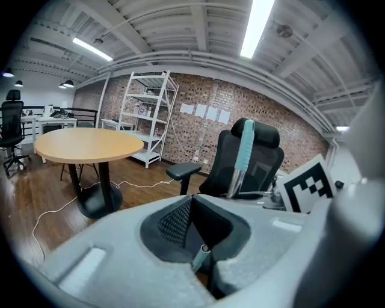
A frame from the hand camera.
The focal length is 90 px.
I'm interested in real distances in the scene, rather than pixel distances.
**So how far is pixel [194, 115] from pixel [243, 91]?**
1.4 meters

**What's the camera's distance to pixel [170, 157]?**
2.4 meters

**please estimate depth for pixel [194, 115]**
2.1 meters

**How far is pixel [235, 105] from pixel [170, 157]?**
2.1 meters

**Who's closer to the camera, pixel [154, 116] or pixel [235, 105]?**
Pixel [154, 116]

**Between pixel [232, 90] and pixel [154, 116], what's the distance?**
1.9 meters

**Pixel [232, 90] — depth?**
1.9 meters

**I want to know how far pixel [243, 91] is from the camera.**
1.8 meters

